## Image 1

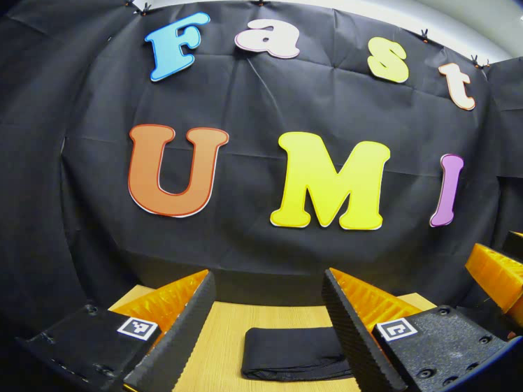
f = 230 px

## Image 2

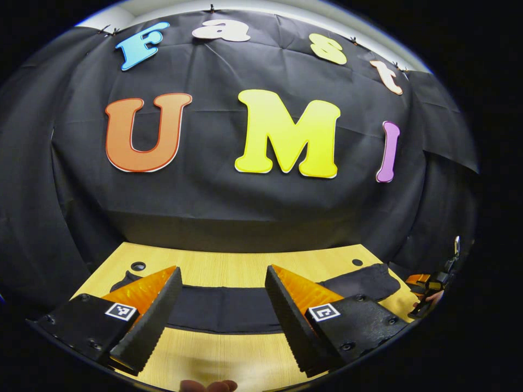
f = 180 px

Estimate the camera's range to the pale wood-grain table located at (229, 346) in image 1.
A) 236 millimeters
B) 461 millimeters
B) 461 millimeters
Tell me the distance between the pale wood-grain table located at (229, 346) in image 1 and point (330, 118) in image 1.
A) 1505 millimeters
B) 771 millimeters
B) 771 millimeters
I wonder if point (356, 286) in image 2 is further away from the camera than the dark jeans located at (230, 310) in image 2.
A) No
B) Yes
B) Yes
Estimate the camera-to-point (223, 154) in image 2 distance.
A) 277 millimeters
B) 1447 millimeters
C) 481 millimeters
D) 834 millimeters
C) 481 millimeters
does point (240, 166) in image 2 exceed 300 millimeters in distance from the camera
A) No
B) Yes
B) Yes
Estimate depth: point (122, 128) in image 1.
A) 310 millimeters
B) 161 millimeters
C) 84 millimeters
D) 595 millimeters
D) 595 millimeters
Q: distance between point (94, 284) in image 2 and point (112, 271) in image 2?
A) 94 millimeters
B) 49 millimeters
A) 94 millimeters
